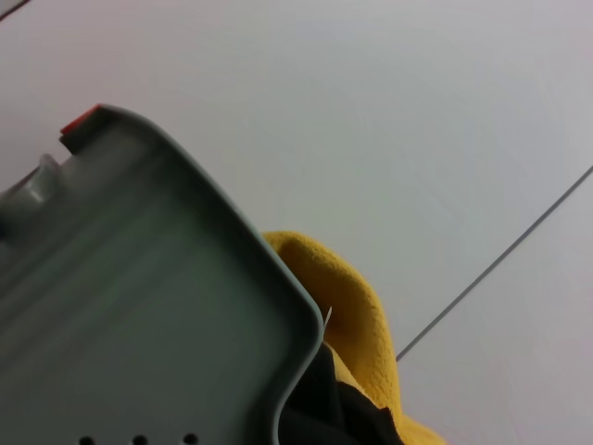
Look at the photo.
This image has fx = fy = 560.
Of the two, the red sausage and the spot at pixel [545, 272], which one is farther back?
Not in this picture.
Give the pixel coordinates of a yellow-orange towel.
[348, 297]
